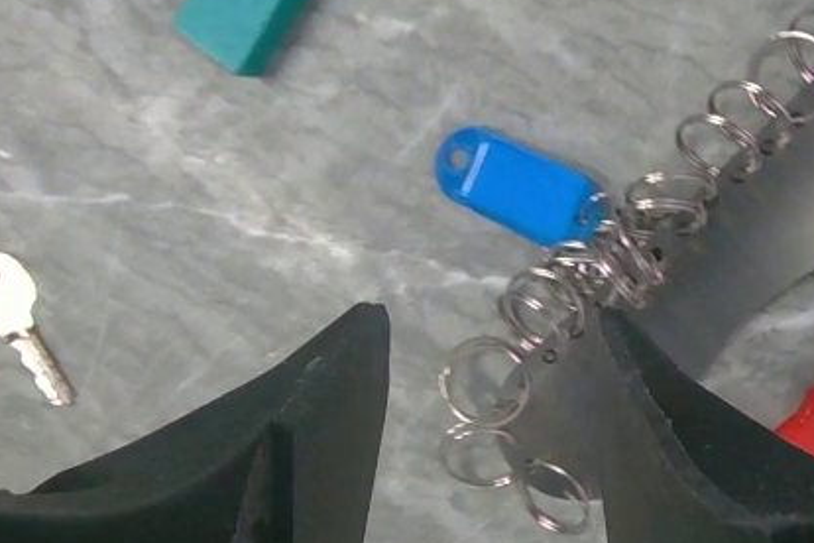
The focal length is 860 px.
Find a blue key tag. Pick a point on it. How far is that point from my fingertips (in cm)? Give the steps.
Where the fingertips would meet: at (483, 325), depth ≈ 14.9 cm
Blue key tag: at (504, 181), depth ≈ 23.2 cm
Ahead = object depth - fingertip depth = 23.2 - 14.9 = 8.3 cm
Right of the fingertips ≈ 0.2 cm
Down from the fingertips ≈ -2.9 cm
Total distance = √(ahead² + right² + down²) = √(8.3² + 0.2² + (-2.9)²) = 8.8 cm
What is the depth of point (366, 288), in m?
0.25
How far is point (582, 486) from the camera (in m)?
0.24
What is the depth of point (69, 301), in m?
0.27
